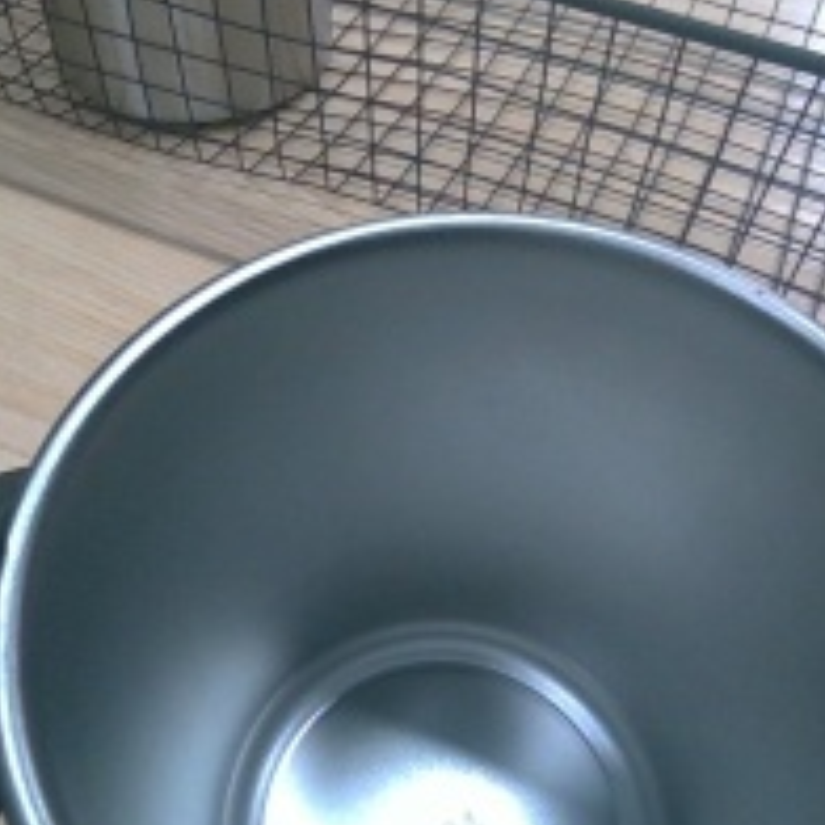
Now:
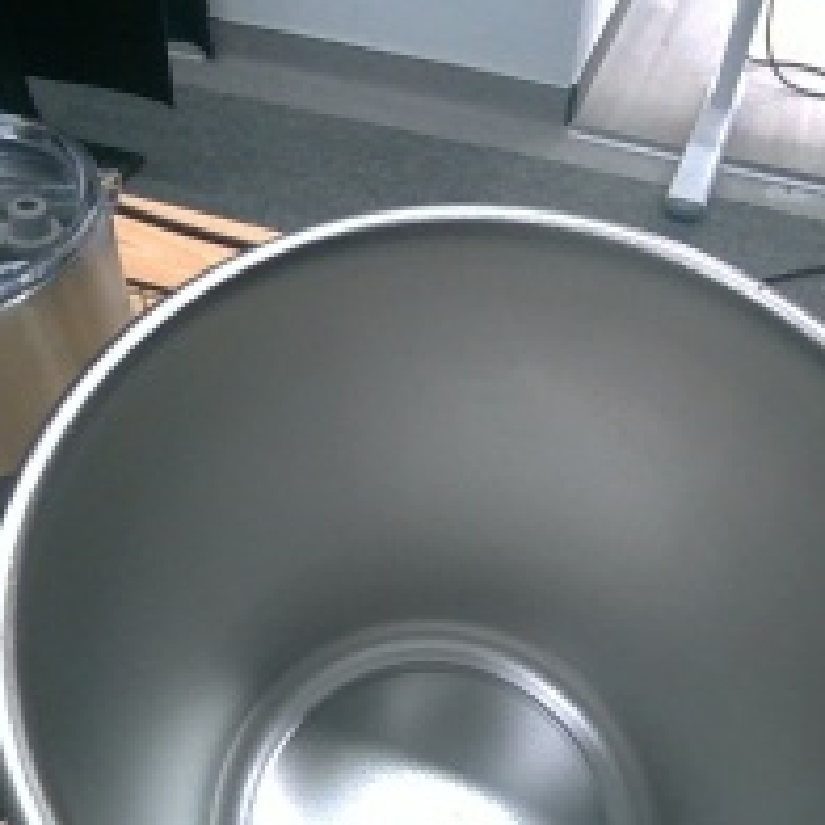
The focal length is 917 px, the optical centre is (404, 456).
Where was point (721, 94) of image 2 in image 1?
out of view
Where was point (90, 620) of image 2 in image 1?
on the gripper
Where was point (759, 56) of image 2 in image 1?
out of view
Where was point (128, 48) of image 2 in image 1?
out of view
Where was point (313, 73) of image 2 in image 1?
out of view
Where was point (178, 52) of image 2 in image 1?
out of view
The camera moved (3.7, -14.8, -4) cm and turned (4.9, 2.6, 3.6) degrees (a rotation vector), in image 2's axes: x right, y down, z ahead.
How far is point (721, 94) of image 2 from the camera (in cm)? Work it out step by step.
Match in image 1: out of view, so can't triangulate
Depth by eye ≈ 166.0 cm
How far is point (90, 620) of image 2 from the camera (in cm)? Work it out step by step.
Match in image 1: it moves with the camera, so can't triangulate
Depth by eye ≈ 8.2 cm
